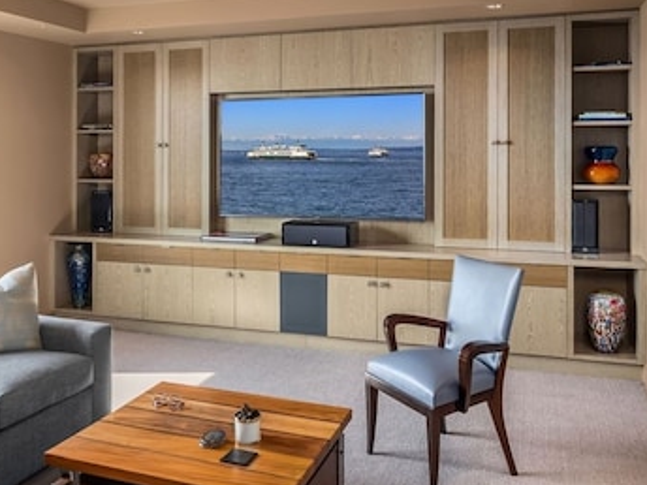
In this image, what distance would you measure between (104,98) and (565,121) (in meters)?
3.95

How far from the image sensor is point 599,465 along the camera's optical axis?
3088 mm

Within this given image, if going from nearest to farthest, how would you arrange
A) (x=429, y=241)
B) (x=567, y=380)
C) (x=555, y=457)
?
1. (x=555, y=457)
2. (x=567, y=380)
3. (x=429, y=241)

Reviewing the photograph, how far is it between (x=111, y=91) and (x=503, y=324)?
4.23 metres

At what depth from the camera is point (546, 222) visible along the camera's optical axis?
469 cm

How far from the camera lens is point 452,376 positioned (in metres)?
2.92

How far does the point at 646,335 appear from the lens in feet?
13.8

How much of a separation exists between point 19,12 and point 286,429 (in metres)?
3.64

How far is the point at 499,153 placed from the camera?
4749mm

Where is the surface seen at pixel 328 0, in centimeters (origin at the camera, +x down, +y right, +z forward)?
(-165, 3, 458)

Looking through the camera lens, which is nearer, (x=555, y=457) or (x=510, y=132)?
(x=555, y=457)

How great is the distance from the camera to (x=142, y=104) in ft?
18.5

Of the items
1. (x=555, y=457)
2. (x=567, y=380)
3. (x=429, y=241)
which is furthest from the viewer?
(x=429, y=241)

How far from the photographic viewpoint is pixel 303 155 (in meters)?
5.26

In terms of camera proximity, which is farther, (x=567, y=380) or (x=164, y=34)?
(x=164, y=34)

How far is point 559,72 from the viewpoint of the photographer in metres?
4.58

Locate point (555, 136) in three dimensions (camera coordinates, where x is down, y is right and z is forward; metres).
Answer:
(-0.72, 1.58, 4.63)

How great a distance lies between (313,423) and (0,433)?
129cm

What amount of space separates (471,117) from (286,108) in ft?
4.68

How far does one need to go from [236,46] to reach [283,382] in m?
2.70

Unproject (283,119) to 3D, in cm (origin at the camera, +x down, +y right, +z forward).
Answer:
(-97, -32, 529)

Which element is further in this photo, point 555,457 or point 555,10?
point 555,10

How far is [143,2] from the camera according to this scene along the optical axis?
4976 millimetres
